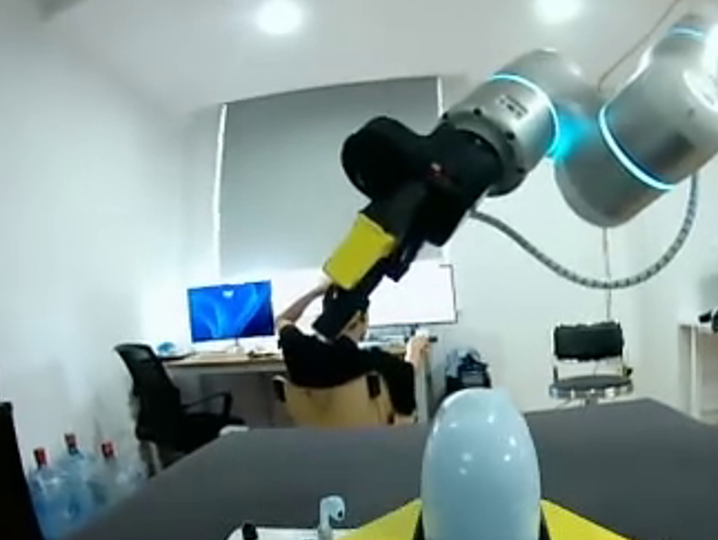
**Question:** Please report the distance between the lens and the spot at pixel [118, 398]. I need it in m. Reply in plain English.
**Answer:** It's roughly 2.38 meters from the lens.

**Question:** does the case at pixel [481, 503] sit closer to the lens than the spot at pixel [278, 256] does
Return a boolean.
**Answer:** true

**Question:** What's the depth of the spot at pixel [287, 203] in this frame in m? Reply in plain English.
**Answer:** It's roughly 3.03 meters from the lens.

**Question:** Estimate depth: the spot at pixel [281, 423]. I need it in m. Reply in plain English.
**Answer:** Around 2.64 meters.

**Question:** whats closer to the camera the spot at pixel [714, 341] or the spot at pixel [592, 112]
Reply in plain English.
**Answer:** That's the spot at pixel [592, 112].

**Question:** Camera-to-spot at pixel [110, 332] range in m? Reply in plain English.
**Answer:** 2.40 meters or so.

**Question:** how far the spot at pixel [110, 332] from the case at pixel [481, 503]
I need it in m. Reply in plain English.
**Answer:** Straight line: 2.76 meters.

